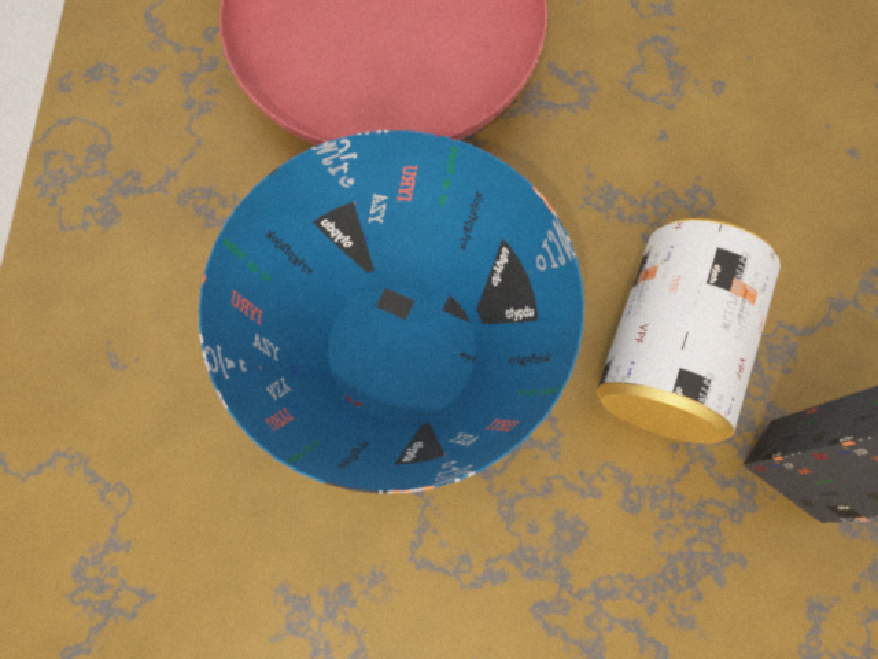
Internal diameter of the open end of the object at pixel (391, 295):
0.18 m
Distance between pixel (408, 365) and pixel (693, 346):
0.16 m
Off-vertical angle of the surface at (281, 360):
30 degrees
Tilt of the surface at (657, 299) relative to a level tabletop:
46 degrees
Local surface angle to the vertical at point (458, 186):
24 degrees
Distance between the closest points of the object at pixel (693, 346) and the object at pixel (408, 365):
0.04 m
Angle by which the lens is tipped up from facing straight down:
17 degrees
